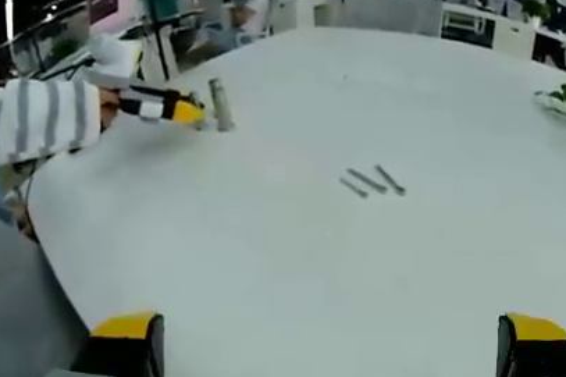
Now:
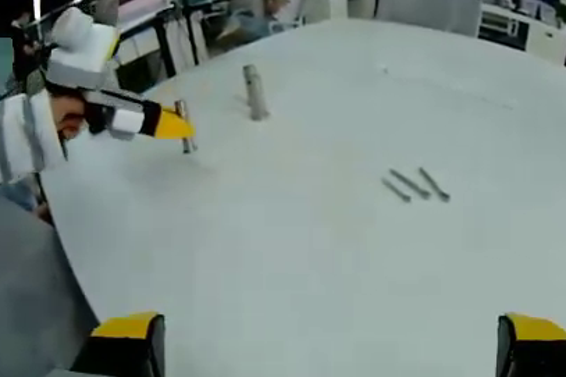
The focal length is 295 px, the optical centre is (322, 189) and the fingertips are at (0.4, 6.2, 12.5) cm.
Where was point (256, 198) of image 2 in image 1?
[225, 203]
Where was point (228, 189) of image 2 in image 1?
[200, 196]
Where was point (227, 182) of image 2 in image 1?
[199, 191]
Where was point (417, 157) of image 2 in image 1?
[377, 155]
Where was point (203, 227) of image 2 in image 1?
[179, 231]
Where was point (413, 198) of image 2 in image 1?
[370, 193]
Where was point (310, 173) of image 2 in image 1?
[275, 177]
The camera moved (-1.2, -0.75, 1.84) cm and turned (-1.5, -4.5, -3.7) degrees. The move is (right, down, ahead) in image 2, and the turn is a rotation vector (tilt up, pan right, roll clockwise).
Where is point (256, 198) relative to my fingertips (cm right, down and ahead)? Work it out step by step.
Match in image 1: (225, 203)
Lens distortion: small
Corrected for the turn = (225, 203) rotated by (1.5, 4.5, 3.7) degrees = (250, 190)
Disparity in y = 190 - 198 = -8 px, too small to triangulate
Depth ≈ 28.4 cm
Right of the camera = (x - centre x) × depth / focal length = (256 - 322) × 28.4 / 295 = -6.4 cm
Down from the camera = (y - centre y) × depth / focal length = (198 - 189) × 28.4 / 295 = 0.9 cm
Offset = (right, down, depth) - fingertips = (-6.4, 0.9, 28.4) - (0.4, 6.2, 12.5) = (-6.8, -5.3, 15.9) cm
Is that point where the fingertips would close? no
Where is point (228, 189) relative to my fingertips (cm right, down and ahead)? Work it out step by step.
Match in image 1: (200, 196)
Lens distortion: small
Corrected for the turn = (200, 196) rotated by (1.5, 4.5, 3.7) degrees = (226, 181)
Disparity in y = 181 - 189 = -8 px, too small to triangulate
Depth ≈ 29.6 cm
Right of the camera ≈ -9.7 cm
Down from the camera ≈ 0.1 cm
Offset = (right, down, depth) - fingertips = (-9.7, 0.1, 29.6) - (0.4, 6.2, 12.5) = (-10.1, -6.1, 17.1) cm
Is that point where the fingertips would close? no
